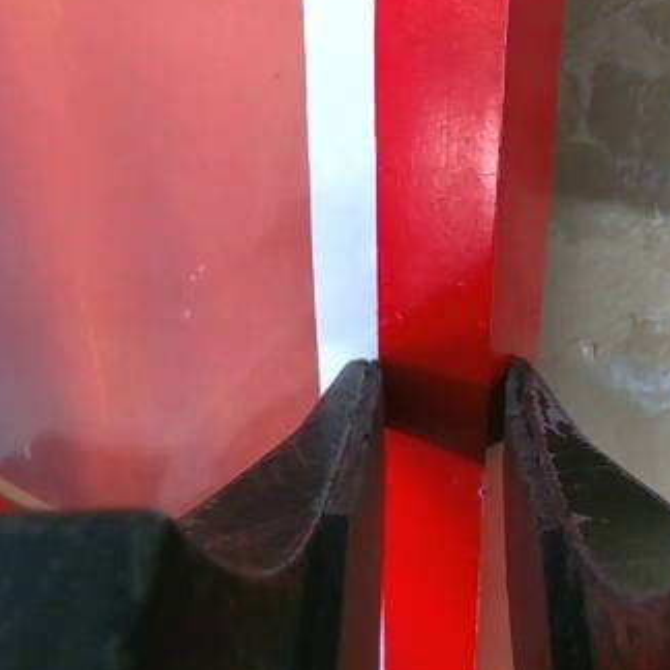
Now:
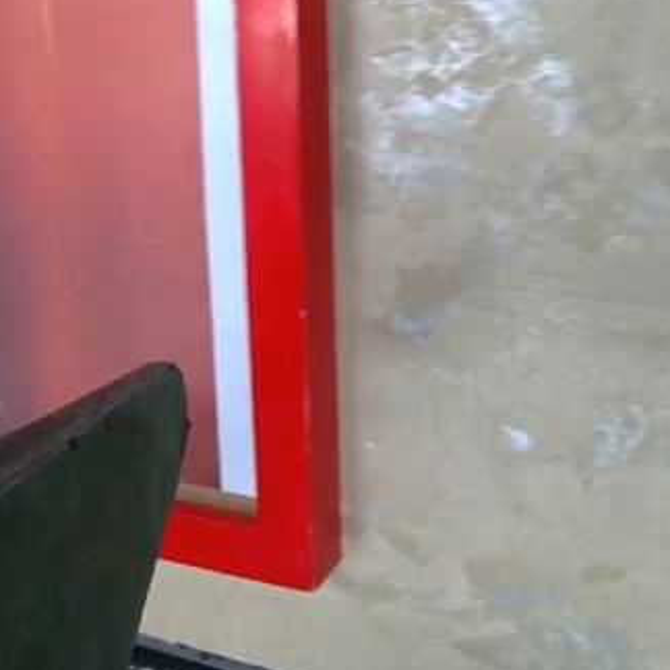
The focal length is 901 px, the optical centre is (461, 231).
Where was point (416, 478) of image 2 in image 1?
hidden
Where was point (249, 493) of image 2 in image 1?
hidden
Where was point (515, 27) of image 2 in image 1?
out of view
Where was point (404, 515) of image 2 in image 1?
hidden
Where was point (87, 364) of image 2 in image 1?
[177, 357]
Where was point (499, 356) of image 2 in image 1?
out of view
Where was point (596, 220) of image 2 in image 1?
out of view
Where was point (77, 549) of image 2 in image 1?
on the gripper
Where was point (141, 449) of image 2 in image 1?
on the gripper
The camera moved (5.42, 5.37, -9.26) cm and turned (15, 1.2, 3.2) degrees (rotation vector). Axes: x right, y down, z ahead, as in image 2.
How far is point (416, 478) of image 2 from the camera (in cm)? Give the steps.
In image 1: hidden, so can't triangulate
Depth: about 28.9 cm
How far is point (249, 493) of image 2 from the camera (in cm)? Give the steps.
In image 1: hidden, so can't triangulate
Depth: about 29.8 cm
